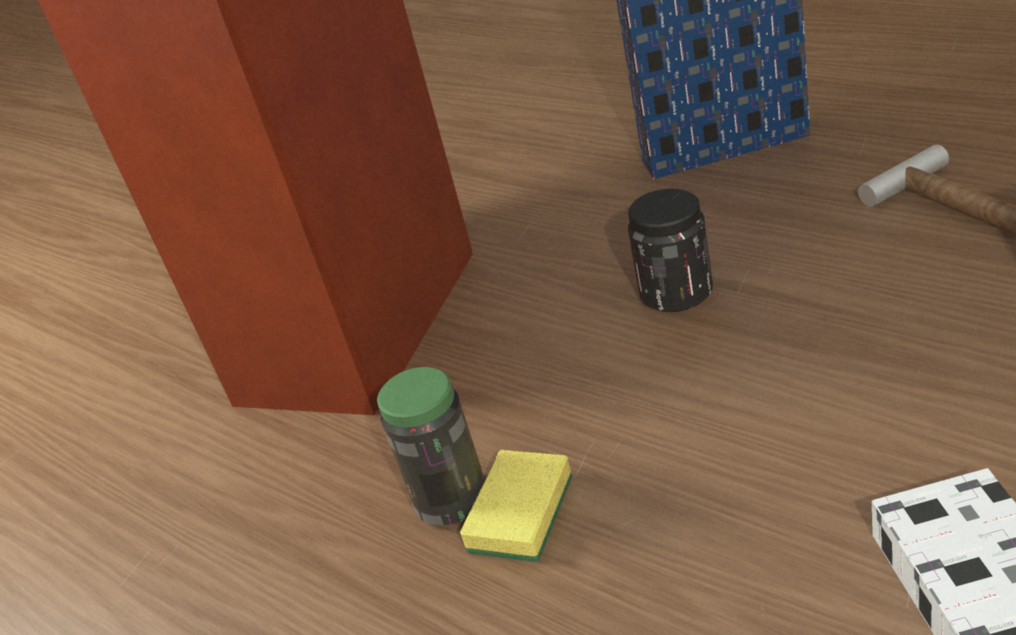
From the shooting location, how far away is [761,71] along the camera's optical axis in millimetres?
1273

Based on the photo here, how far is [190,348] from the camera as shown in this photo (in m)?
1.24

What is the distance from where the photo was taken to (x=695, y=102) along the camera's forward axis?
1280mm

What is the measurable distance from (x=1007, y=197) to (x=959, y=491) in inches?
18.85

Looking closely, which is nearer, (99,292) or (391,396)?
(391,396)

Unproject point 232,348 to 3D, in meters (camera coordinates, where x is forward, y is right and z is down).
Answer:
(1.075, -0.276, 0.031)

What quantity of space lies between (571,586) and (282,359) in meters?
0.39

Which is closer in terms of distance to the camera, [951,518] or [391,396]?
[951,518]

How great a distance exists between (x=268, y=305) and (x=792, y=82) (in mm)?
685

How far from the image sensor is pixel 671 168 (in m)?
1.32

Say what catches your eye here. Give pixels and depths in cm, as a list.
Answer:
- jar (431,444): 86.5 cm

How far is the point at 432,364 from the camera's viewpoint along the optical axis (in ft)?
3.67

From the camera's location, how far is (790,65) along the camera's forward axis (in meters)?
1.27

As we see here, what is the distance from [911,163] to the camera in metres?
1.18

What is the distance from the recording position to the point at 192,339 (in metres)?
1.26

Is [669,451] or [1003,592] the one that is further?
[669,451]

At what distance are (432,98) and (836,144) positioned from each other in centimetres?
65.4

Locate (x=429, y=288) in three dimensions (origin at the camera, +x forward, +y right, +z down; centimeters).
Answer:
(117.2, -8.5, -3.2)
